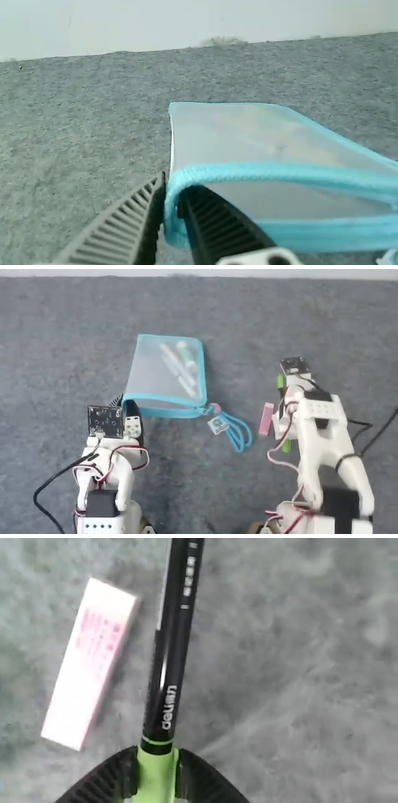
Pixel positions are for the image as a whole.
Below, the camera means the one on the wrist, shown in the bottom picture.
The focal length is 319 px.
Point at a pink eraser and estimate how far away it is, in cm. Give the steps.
Location: (90, 661)
Endpoints: (62, 744), (114, 587)
Span in the image = √((114 - 62)² + (744 - 587)²) = 165 px
True span ≈ 6.0 cm
Depth = focal length · true span / span in the image = 319 · 6.0 / 165 = 11.6 cm
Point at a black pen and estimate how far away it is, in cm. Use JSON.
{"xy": [175, 631], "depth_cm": 10.0}
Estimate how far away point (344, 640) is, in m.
0.12
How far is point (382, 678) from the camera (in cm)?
12.3
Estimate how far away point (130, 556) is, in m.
0.11
